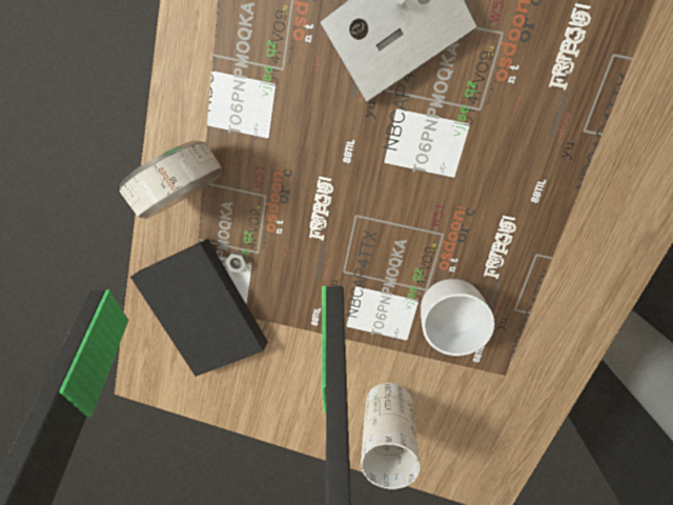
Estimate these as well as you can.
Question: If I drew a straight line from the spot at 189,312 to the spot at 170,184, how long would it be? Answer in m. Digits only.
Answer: 0.163

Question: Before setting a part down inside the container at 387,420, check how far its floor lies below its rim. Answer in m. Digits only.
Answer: 0.084

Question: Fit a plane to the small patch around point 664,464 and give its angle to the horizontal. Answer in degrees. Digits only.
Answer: 90

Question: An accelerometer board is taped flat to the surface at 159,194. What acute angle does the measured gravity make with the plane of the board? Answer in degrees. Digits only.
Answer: 83

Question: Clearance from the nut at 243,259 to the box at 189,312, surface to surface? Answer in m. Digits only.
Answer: 0.008

